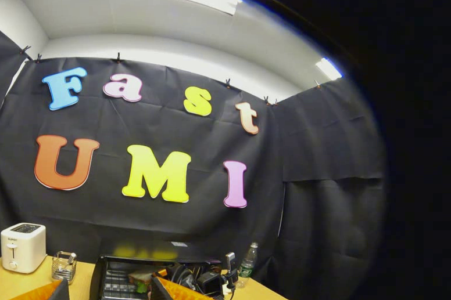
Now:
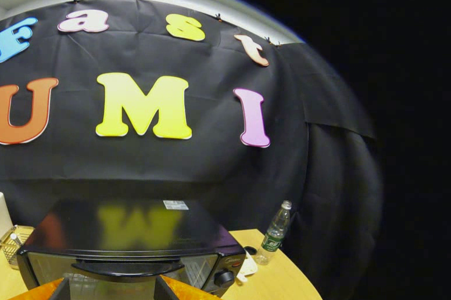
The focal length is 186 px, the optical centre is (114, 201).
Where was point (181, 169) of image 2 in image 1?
[179, 224]
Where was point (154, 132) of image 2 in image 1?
[163, 196]
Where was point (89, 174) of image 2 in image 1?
[112, 223]
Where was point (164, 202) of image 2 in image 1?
[171, 242]
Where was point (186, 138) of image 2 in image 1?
[184, 202]
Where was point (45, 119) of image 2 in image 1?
[85, 175]
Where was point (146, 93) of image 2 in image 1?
[160, 165]
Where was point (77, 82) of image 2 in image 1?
[113, 148]
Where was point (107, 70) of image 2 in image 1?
[136, 141]
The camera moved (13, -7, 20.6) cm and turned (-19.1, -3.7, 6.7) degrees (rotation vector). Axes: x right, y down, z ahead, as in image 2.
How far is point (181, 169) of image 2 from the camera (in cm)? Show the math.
Same point in image 1: (179, 224)
Lens distortion: too large to triangulate
Depth ≈ 62.2 cm
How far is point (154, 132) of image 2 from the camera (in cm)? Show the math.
Same point in image 1: (163, 196)
Lens distortion: too large to triangulate
Depth ≈ 59.8 cm
